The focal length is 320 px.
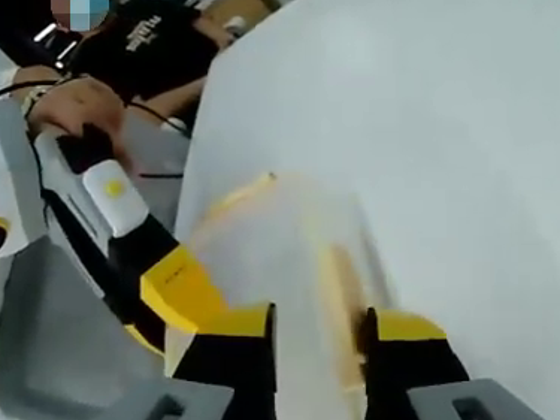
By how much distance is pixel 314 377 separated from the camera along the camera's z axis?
17.8 cm

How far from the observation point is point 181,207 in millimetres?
389

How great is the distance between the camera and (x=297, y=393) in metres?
0.18

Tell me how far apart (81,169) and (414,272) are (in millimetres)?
180

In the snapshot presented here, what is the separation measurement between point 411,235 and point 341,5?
38.8 cm

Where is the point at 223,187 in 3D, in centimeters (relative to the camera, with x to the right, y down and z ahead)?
(-6.3, -2.4, 34.5)

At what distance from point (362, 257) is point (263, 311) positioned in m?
0.11

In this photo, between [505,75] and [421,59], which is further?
[421,59]

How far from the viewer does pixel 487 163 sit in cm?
16.6

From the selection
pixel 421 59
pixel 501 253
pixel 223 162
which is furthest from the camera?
pixel 223 162

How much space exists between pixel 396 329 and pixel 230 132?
1.160 feet

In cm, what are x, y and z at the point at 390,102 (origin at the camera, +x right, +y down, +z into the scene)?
(9.3, -9.0, 24.4)

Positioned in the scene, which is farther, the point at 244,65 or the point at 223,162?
the point at 244,65

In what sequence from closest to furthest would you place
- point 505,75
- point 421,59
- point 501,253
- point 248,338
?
point 248,338
point 501,253
point 505,75
point 421,59

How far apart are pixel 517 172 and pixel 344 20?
327 mm

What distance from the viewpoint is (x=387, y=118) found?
0.782 ft

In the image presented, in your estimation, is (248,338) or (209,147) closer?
(248,338)

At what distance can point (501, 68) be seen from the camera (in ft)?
0.60

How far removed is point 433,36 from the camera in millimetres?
245

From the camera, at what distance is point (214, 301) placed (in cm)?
12.3

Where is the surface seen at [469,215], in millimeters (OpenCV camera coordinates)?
(110, 6, 162)

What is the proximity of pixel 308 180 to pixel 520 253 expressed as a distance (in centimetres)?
17.4

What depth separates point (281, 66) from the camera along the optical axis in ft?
1.33
